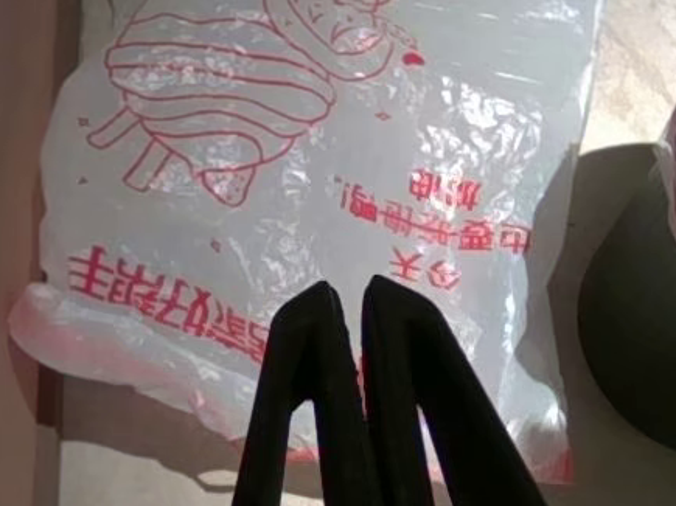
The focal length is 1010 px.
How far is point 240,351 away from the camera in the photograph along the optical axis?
0.62m

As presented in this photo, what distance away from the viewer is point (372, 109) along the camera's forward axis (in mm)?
723

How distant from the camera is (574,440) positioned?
76.1cm

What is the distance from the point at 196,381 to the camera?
0.59 meters

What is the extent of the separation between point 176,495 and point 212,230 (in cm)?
21.9

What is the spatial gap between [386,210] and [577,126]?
0.17 metres

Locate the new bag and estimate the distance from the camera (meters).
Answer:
(296, 132), 0.692 meters

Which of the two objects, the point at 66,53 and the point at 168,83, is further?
the point at 66,53

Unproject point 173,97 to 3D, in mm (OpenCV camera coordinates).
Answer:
(-108, -101, 677)

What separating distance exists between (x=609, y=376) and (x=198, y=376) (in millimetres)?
322

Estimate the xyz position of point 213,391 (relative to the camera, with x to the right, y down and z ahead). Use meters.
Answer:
(-0.074, 0.083, 0.603)

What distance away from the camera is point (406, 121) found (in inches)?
28.87

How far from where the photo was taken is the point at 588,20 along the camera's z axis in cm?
82.6

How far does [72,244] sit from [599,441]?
16.33 inches

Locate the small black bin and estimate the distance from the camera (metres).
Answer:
(665, 357), 0.680 metres

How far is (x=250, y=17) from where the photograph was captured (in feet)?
2.35

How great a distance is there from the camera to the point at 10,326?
57.9 cm

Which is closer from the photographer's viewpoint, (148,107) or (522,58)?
(148,107)
